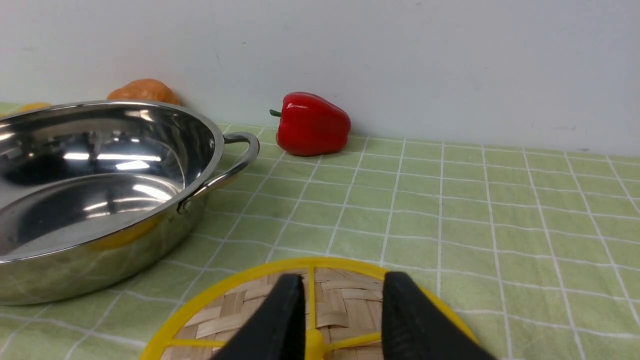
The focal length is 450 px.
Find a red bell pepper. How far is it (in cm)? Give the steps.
Position in the image: (314, 128)
Edge pixels: (278, 127), (348, 117)
Size in pixels = sqrt((348 - 278)^2 + (127 - 117)^2) = 71 px
True size ≈ 8.3 cm
Depth = focal length * true size / size in pixels = 450 * 8.3 / 71 = 52.6 cm
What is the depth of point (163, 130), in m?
0.47
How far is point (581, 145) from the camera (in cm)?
52.3
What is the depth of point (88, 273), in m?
0.34
